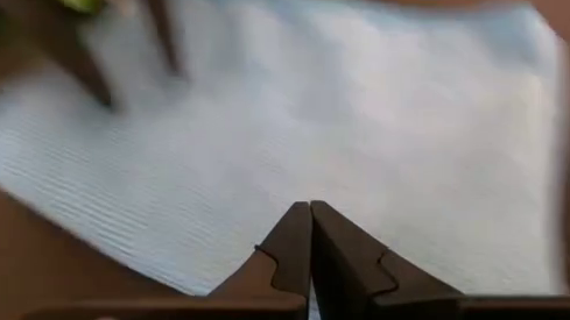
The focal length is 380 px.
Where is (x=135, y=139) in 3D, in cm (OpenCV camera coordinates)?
(-6.2, -0.9, 15.5)

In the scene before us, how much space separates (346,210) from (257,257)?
2.58 inches

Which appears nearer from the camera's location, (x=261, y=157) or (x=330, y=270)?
(x=330, y=270)

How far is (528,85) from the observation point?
0.15 m

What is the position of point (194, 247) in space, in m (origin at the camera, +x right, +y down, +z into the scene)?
(-0.031, 0.030, 0.128)

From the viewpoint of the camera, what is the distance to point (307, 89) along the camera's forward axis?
16.1 centimetres

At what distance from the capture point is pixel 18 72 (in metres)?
0.19

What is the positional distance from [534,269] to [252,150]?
0.329 feet

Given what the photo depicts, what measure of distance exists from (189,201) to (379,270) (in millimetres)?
88

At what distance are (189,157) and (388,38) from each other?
10.4 cm

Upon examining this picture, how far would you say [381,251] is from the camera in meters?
0.07

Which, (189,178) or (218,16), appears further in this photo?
(218,16)

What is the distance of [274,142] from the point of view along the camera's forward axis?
149mm

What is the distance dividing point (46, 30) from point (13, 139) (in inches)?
2.67

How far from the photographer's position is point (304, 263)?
69 millimetres

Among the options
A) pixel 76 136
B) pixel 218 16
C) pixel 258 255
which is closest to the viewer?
pixel 258 255

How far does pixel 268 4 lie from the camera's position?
0.635 ft

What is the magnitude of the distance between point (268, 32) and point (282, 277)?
14.4cm

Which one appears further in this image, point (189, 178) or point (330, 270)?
point (189, 178)

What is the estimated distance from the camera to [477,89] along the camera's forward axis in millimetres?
155

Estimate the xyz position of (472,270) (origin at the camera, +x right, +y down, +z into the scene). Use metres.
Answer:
(0.057, 0.034, 0.118)

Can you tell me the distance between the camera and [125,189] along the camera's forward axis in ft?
0.47

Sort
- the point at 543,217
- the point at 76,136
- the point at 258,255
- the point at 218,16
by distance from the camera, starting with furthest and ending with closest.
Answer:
the point at 218,16, the point at 76,136, the point at 543,217, the point at 258,255
